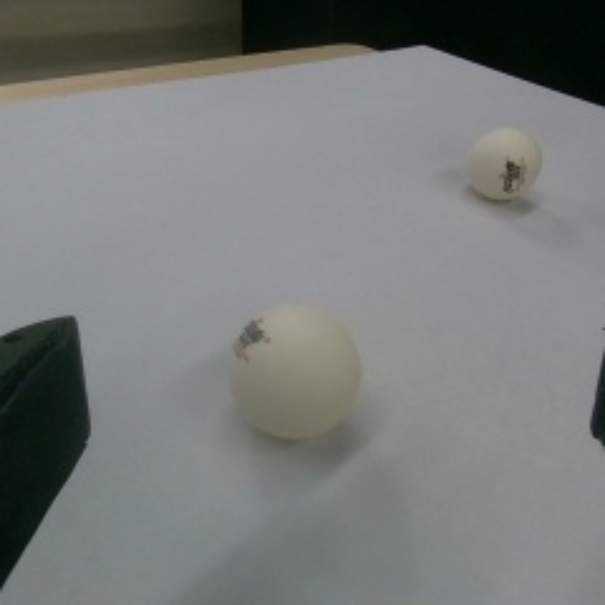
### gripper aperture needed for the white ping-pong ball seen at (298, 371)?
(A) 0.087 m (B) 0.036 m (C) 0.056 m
(B) 0.036 m

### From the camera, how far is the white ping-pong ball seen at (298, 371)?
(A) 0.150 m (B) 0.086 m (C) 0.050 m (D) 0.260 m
(A) 0.150 m

